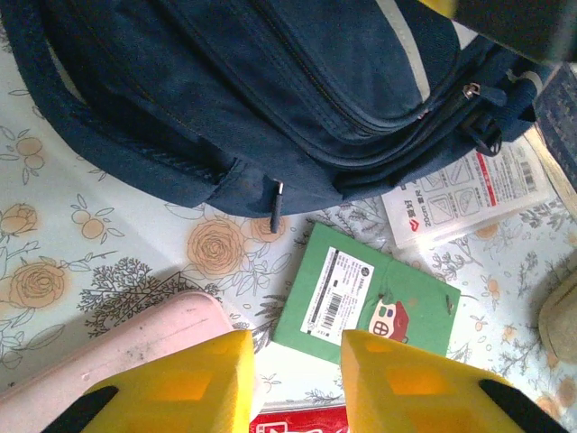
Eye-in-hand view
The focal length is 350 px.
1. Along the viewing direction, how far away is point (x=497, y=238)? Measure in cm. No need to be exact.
The depth is 35 cm.
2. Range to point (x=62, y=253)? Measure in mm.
Somewhere near 210 mm.
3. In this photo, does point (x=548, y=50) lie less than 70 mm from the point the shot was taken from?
No.
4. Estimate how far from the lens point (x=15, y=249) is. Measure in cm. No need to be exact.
20 cm, roughly.
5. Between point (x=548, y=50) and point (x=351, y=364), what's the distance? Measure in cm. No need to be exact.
It's about 11 cm.
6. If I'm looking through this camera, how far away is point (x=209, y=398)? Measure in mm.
60 mm.
